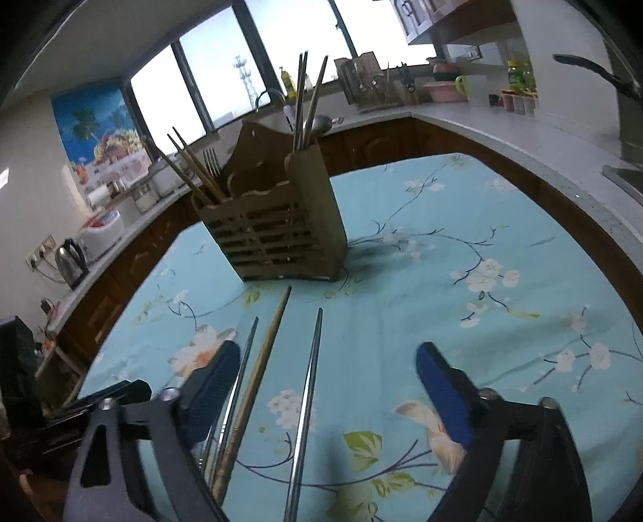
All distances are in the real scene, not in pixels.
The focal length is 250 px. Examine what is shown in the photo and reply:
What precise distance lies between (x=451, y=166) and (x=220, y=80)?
1.805m

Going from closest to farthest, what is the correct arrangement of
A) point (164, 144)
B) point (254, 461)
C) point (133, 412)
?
point (133, 412), point (254, 461), point (164, 144)

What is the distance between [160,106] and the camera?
1.341 m

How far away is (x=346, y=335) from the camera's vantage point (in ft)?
0.637

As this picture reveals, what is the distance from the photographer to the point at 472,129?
39.5cm

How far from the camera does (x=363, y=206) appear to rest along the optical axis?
352 millimetres

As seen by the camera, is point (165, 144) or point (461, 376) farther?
point (165, 144)

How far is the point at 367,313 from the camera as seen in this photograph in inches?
8.02

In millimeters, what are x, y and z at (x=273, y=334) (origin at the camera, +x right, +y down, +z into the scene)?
(-48, 55, 220)

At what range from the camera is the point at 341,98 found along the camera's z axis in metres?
1.244

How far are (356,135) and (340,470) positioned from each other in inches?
45.64

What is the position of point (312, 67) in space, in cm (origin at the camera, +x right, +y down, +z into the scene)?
(-8.5, -135.9, 119.3)

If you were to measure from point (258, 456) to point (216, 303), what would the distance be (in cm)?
20.1

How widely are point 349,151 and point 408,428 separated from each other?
1131mm

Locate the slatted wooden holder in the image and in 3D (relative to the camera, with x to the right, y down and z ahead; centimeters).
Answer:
(277, 237), at (-4.6, -3.6, 23.6)

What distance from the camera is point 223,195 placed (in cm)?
25.5

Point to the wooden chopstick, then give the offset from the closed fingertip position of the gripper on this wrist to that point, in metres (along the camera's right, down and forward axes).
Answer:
(257, 374), offset (-0.058, 0.047, 0.061)

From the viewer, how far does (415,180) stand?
0.373m

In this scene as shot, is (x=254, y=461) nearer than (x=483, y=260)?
Yes
